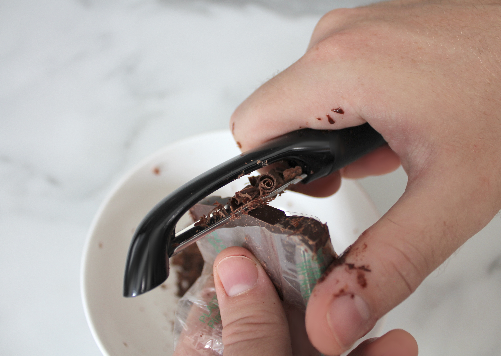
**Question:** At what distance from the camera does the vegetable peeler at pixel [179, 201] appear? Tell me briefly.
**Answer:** Roughly 137 millimeters.

